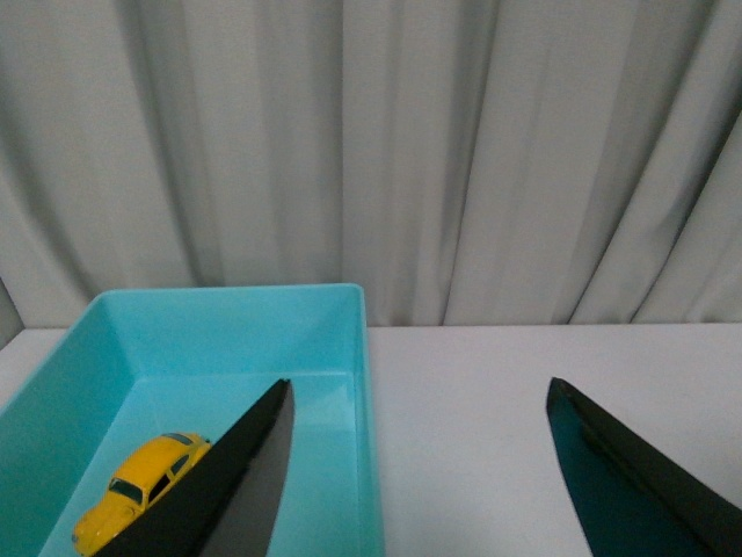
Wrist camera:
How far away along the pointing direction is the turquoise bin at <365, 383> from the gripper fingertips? approximately 16 centimeters
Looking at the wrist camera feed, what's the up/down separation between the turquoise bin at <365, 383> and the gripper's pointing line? down 15 centimeters
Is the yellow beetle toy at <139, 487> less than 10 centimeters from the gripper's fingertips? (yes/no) no
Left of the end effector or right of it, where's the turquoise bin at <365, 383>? left
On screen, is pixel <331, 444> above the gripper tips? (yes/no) no
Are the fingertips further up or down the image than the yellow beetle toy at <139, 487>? up
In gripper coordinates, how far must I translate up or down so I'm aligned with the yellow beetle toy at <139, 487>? down 21 centimeters
